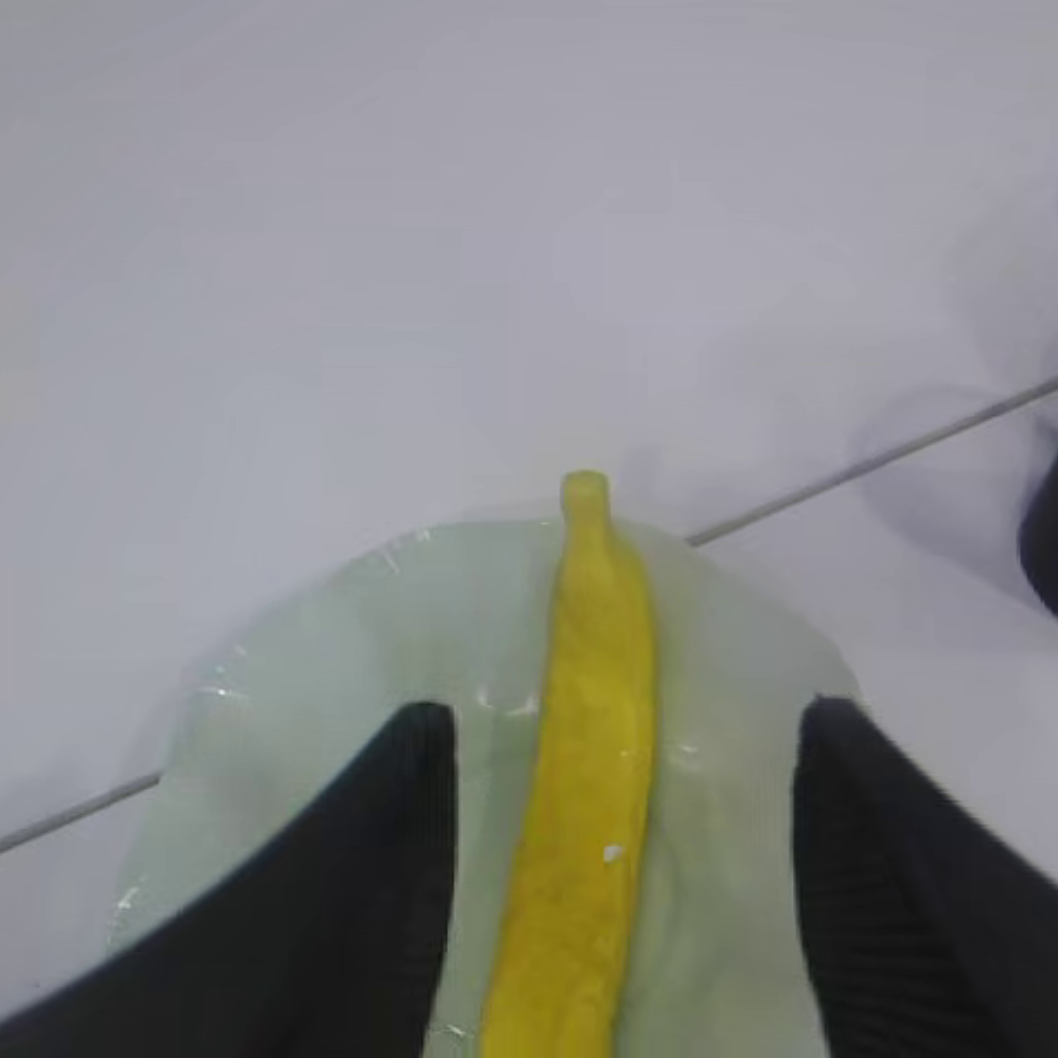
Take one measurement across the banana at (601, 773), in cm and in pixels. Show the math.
Physical size ≈ 3.7 cm
Edge pixels: (534, 763), (654, 782)
Size in the image = √((654 − 534)² + (782 − 763)²) = 121 px
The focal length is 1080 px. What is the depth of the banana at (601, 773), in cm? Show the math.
Depth = focal length × physical size / size in the image = 1080 × 3.7 / 121 = 33.0 cm
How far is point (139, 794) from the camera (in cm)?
36.6
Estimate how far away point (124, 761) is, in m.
0.372
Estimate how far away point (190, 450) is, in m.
0.449
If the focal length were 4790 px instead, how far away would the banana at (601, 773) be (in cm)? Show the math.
Depth = focal length × physical size / size in the image = 4790 × 3.7 / 121 = 146.5 cm
